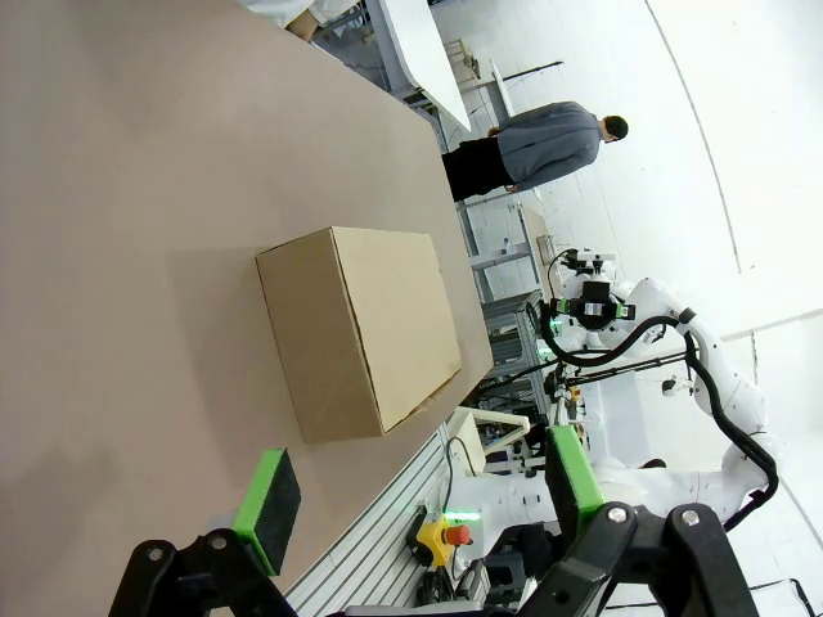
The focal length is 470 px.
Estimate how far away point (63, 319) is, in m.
0.221
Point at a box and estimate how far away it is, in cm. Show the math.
Pixel: (355, 296)
Edges: (337, 228), (390, 428)
Apparent span = sqrt((390 - 337)^2 + (428 - 228)^2) = 207 px
Actual span: about 18.5 cm
Depth = focal length * actual span / apparent span = 470 * 18.5 / 207 = 42.0 cm
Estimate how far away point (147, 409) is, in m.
0.267
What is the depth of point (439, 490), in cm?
96.3
